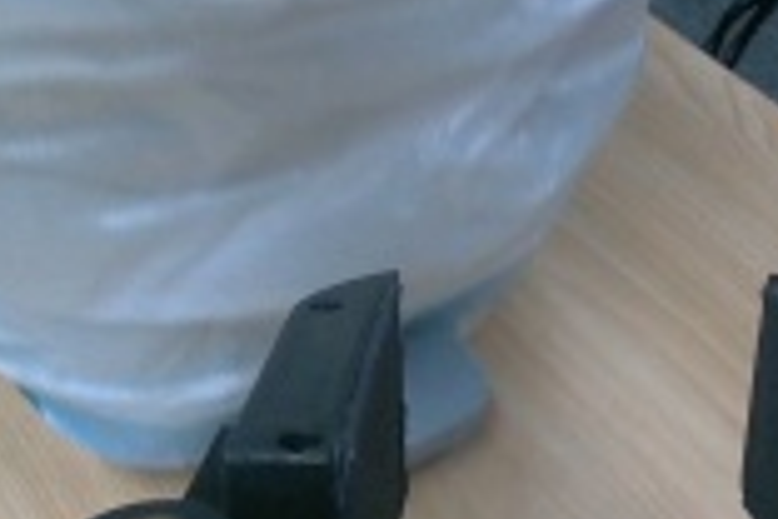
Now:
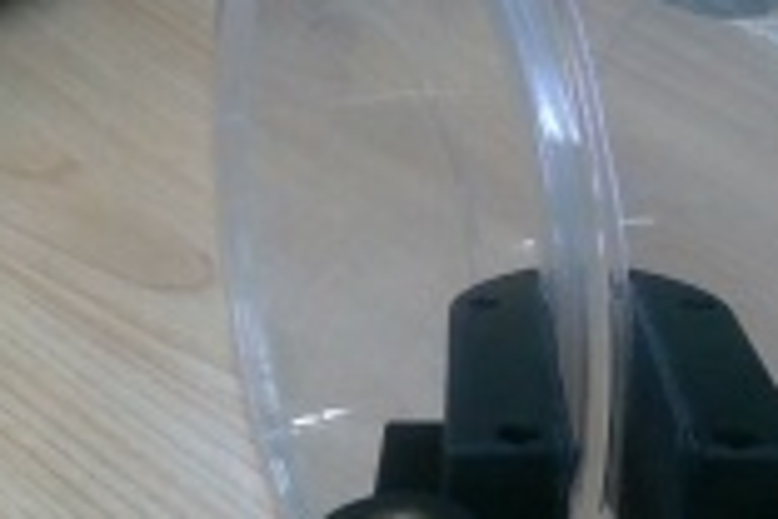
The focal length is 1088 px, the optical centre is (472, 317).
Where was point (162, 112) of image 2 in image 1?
out of view
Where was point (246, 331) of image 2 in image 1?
out of view
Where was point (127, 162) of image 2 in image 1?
out of view
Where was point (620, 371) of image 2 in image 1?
out of view
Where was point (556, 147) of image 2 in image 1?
out of view
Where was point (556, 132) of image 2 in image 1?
out of view
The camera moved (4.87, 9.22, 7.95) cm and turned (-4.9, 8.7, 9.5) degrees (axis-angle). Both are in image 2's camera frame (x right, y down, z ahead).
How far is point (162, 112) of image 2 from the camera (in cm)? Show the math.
Match in image 1: out of view, so can't triangulate
Depth by eye ≈ 24.2 cm
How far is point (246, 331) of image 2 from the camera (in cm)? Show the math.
Match in image 1: out of view, so can't triangulate
Depth by eye ≈ 20.9 cm
